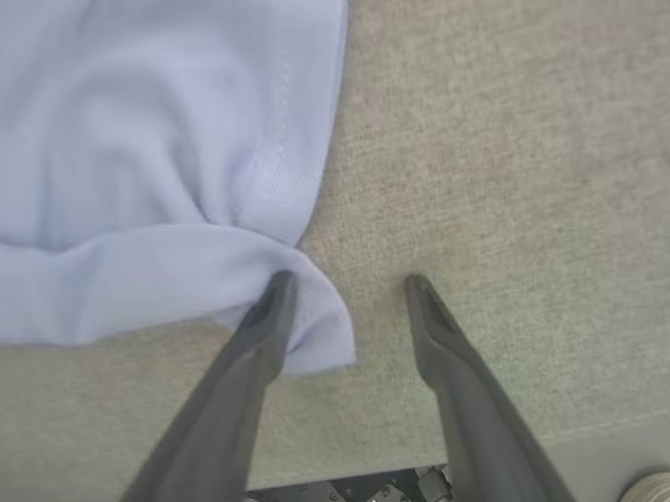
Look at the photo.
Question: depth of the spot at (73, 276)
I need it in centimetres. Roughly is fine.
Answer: That's 10 cm.

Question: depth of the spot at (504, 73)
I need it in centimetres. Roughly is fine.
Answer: That's 9 cm.

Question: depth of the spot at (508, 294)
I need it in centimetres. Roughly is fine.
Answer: That's 10 cm.

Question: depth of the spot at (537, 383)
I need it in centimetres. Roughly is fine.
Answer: That's 11 cm.

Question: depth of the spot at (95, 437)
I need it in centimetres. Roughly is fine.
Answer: That's 13 cm.

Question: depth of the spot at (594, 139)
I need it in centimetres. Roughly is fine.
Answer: That's 9 cm.

